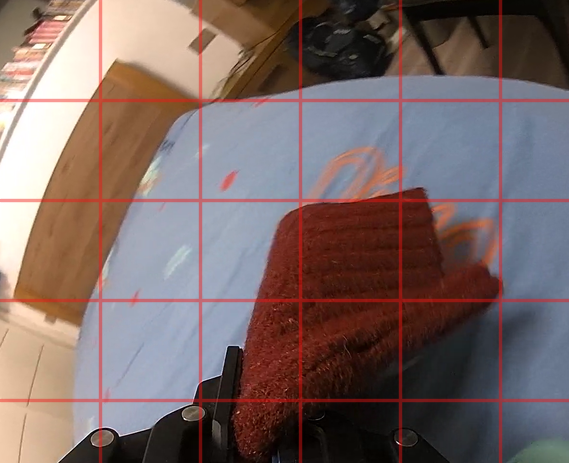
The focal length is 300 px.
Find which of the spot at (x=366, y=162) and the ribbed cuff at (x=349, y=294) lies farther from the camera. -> spot at (x=366, y=162)
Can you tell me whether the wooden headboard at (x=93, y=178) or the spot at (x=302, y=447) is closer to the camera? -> spot at (x=302, y=447)
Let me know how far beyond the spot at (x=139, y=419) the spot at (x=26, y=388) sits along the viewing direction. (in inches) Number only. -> 26.4
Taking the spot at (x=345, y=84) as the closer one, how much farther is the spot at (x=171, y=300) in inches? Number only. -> 2.7
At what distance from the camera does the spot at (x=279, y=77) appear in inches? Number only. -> 53.4
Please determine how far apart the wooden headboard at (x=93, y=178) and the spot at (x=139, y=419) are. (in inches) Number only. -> 54.2
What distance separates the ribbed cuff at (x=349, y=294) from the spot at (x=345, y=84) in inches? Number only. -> 15.1
